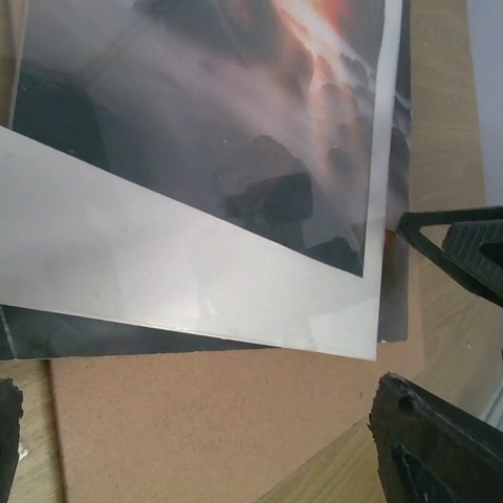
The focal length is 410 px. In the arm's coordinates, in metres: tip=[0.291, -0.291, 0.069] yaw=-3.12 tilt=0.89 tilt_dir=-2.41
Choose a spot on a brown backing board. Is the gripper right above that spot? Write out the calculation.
Brown backing board: at (216, 430)
Spot straight below the gripper: (84, 371)
Offset right in the image ~ 0.061 m
Offset up in the image ~ -0.033 m
Image right, in the arm's axes = (cos(yaw), sin(yaw)) = (cos(-3.12), sin(-3.12)) = (-1.000, -0.022)
Image up, in the arm's axes = (-sin(yaw), cos(yaw)) = (0.022, -1.000)
Move = offset right * image right + offset up * image up = 0.061 * (-1.000, -0.022) + (-0.033) * (0.022, -1.000) = (-0.062, 0.032) m
Goal = tip + move = (0.291, -0.291) + (-0.062, 0.032) = (0.229, -0.259) m
Distance to move = sqrt((-0.062)**2 + 0.032**2) = 0.070 m
Lined up (within 0.02 m)? 0.070 >= 0.02, so no
